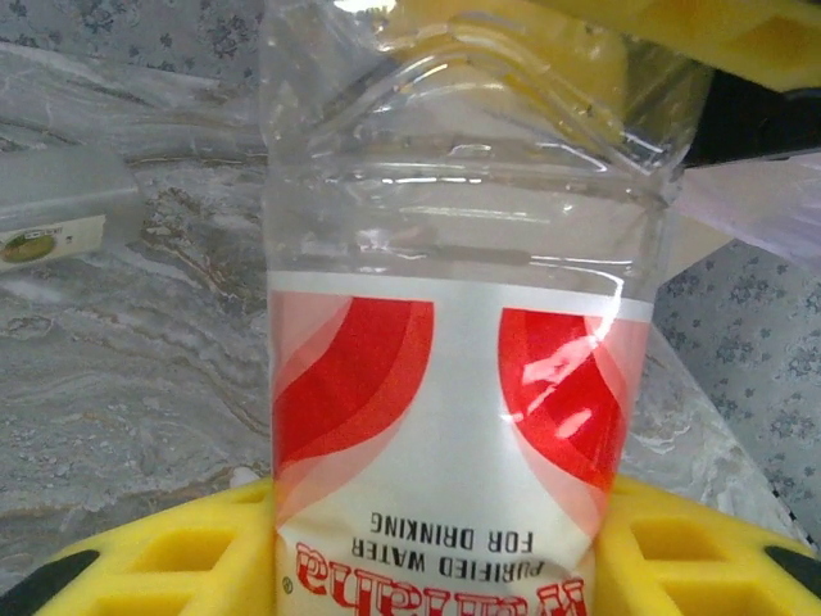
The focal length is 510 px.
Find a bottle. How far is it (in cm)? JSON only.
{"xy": [475, 154], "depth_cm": 5.7}
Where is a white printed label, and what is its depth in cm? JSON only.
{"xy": [58, 240], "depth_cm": 30.6}
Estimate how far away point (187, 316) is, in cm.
35.5
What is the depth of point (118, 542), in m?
0.066
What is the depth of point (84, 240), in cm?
32.0
